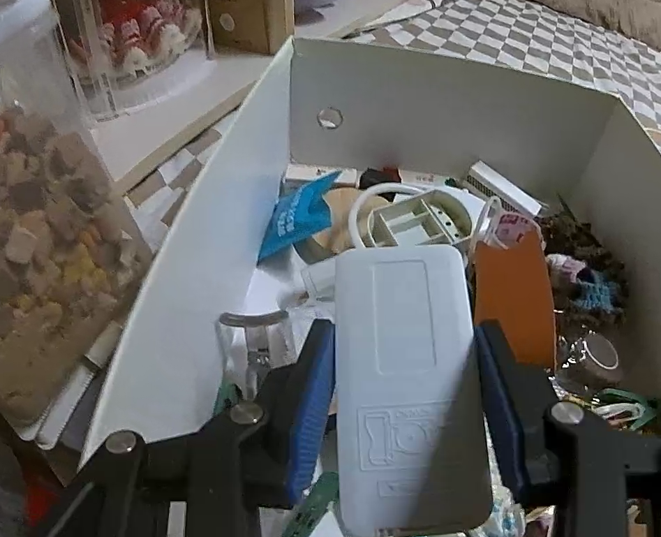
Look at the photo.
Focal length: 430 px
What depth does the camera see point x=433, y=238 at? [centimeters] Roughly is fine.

25 centimeters

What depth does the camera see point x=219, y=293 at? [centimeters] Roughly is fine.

22 centimeters

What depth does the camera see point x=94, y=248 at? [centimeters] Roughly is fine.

17 centimeters

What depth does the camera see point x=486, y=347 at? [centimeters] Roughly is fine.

10 centimeters

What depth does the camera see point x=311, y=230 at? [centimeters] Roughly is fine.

27 centimeters

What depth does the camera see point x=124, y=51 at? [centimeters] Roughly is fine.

37 centimeters

